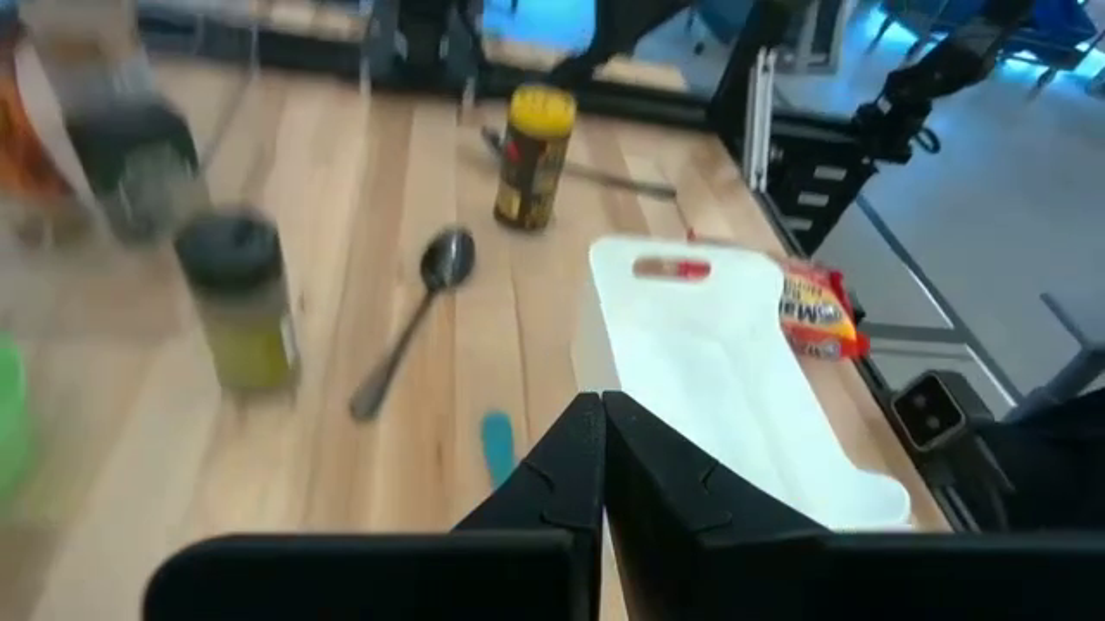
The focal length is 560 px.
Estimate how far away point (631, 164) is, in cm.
60.1
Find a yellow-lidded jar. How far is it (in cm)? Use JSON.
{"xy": [530, 156], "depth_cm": 42.5}
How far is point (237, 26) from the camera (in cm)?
59.5
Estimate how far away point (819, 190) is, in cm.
75.6
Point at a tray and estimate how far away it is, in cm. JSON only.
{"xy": [726, 380], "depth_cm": 40.7}
